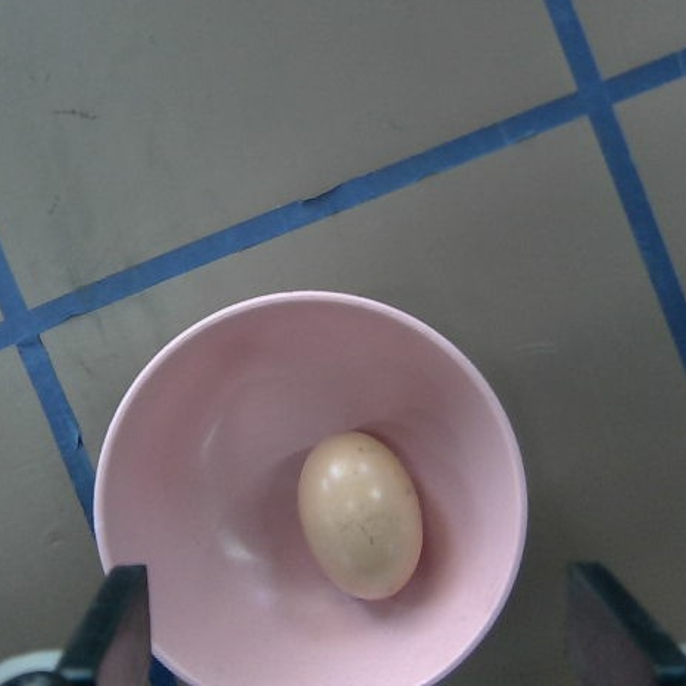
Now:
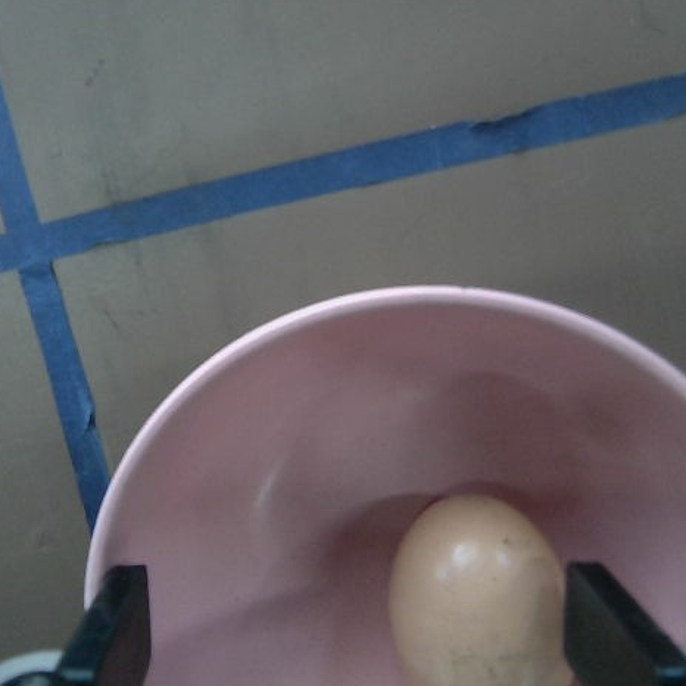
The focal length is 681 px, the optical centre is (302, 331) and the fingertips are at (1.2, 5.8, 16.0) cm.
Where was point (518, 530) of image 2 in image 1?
[368, 443]
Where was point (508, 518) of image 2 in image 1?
[362, 438]
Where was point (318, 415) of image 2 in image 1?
[233, 404]
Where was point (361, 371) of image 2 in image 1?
[254, 365]
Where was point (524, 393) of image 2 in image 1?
[361, 362]
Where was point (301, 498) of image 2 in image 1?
[234, 465]
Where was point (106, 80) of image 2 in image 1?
[62, 209]
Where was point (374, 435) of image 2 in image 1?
[273, 410]
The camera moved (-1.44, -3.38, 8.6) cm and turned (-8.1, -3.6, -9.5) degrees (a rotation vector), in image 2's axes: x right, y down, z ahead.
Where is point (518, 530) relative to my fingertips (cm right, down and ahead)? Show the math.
Same point in image 1: (368, 443)
Lens distortion: small
With the camera's turn undone = (368, 443) rotated by (8.1, 3.6, 9.5) degrees = (399, 359)
Disparity in y = 359 - 530 = -171 px
Pixels from centre = 359 - 331 = 28 px
Depth = (focal length · move down - pixels from centre · move ahead) / disparity = (681 · (-3.38) - 28 · 8.6) / (-171) = (-2301.78 - 240.8) / (-171) = -2542.58 / (-171) = 14.9 cm
Right of the camera = (x - centre x) · depth / focal length = (518 - 302) · 14.9 / 681 = 4.7 cm
Down from the camera = (y - centre y) · depth / focal length = (530 - 331) · 14.9 / 681 = 4.4 cm
Offset = (right, down, depth) - fingertips = (4.7, 4.4, 14.9) - (1.2, 5.8, 16.0) = (3.5, -1.4, -1.1) cm
Between the fingers? maybe
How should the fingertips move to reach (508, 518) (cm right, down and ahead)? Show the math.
Same point in image 1: (362, 438)
Lens distortion: small
With the camera's turn undone = (362, 438) rotated by (8.1, 3.6, 9.5) degrees = (394, 354)
Disparity in y = 354 - 518 = -164 px
Pixels from centre = 354 - 331 = 23 px
Depth = (focal length · move down - pixels from centre · move ahead) / disparity = (681 · (-3.38) - 23 · 8.6) / (-164) = (-2301.78 - 197.8) / (-164) = -2499.58 / (-164) = 15.2 cm
Right of the camera = (x - centre x) · depth / focal length = (508 - 302) · 15.2 / 681 = 4.6 cm
Down from the camera = (y - centre y) · depth / focal length = (518 - 331) · 15.2 / 681 = 4.2 cm
Offset = (right, down, depth) - fingertips = (4.6, 4.2, 15.2) - (1.2, 5.8, 16.0) = (3.4, -1.6, -0.8) cm
Between the fingers? maybe
